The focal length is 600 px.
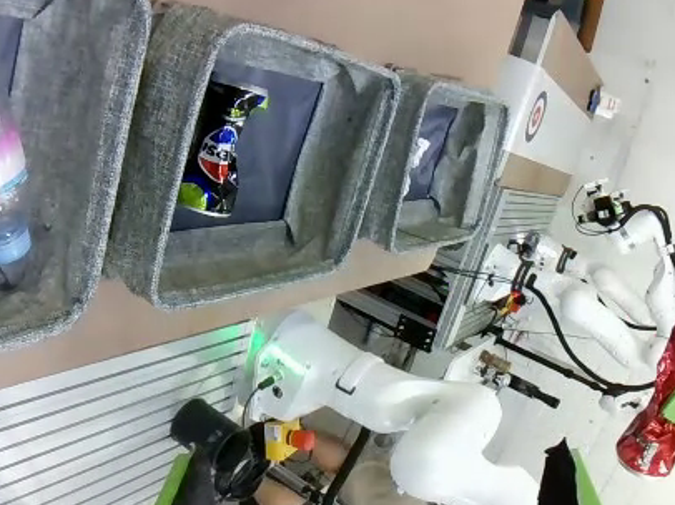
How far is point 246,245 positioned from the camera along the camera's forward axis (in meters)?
0.62

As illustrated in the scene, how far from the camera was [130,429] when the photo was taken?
2.637 ft

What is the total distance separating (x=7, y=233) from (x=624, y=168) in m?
3.53

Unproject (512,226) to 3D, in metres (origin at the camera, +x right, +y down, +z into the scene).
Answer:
(0.658, -0.103, 2.206)

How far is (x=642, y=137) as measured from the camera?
320.1 centimetres

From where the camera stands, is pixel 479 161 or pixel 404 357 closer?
pixel 479 161

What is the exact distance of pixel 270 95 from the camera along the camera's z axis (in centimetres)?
55.8

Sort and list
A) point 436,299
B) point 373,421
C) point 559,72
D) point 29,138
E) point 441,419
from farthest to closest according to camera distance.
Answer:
point 436,299, point 559,72, point 373,421, point 441,419, point 29,138

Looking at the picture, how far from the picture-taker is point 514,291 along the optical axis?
6.891 ft

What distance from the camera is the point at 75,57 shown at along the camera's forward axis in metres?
0.35

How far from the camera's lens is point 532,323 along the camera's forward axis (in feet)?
8.86

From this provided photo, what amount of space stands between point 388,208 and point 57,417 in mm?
484

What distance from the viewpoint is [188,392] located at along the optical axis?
893 millimetres

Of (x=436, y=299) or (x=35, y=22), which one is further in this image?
(x=436, y=299)

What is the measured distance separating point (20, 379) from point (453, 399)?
2.125 ft

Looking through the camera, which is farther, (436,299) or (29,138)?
(436,299)

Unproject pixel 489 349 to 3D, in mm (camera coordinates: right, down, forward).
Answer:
(638, 401, 2448)

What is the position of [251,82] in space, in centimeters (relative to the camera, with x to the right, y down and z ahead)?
(-7.7, -15.5, 52.9)

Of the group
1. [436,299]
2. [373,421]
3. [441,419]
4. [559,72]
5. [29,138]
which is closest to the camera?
[29,138]

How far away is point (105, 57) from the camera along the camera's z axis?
33.0cm

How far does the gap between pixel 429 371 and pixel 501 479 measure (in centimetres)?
146.2

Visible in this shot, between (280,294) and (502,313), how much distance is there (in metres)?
1.76

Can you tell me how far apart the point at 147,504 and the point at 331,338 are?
1.381ft
